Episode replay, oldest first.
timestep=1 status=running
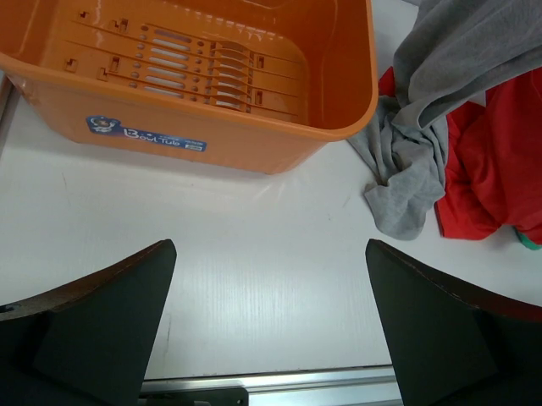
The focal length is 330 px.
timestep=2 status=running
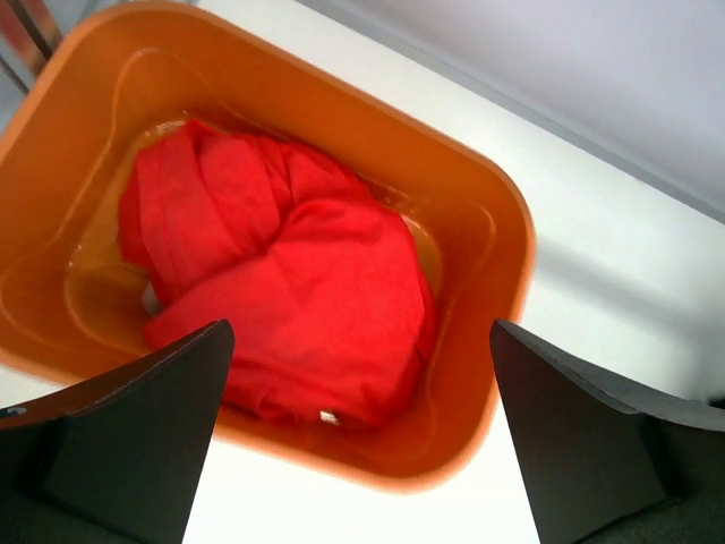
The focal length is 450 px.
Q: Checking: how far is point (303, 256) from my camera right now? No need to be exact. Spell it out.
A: Fourteen inches
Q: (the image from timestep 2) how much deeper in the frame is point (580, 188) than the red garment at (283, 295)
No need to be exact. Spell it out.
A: Ten inches
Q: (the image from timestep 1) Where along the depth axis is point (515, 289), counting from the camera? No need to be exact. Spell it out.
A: Twenty-three inches
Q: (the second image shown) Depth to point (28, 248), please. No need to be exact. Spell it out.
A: Thirteen inches
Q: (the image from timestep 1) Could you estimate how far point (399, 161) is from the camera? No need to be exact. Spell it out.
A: Twenty inches
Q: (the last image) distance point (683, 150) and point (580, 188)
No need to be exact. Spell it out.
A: Six inches
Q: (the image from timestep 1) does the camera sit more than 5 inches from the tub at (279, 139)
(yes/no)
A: Yes
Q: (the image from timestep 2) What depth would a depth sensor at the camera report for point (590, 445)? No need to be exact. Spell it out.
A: Three inches
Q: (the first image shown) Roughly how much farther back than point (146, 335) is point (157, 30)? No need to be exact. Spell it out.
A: Fourteen inches
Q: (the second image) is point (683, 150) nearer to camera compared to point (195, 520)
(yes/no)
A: No
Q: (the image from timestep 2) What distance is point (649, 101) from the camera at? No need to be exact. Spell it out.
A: Twenty-one inches
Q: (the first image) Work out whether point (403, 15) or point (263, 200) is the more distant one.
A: Point (403, 15)
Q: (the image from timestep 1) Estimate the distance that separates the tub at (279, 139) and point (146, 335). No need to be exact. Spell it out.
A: Ten inches
